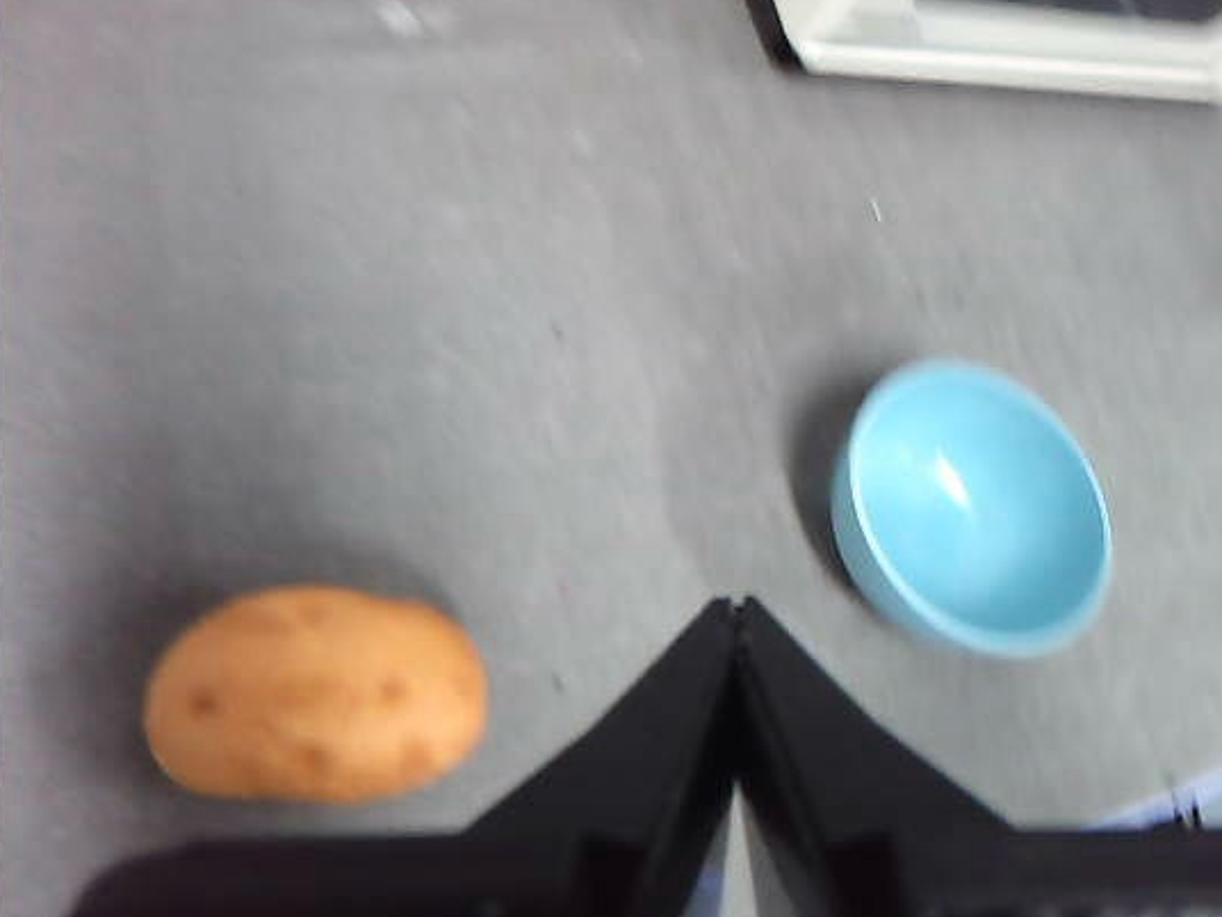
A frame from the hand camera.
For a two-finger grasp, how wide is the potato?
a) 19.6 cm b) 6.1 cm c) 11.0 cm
b
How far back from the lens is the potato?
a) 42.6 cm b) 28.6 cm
b
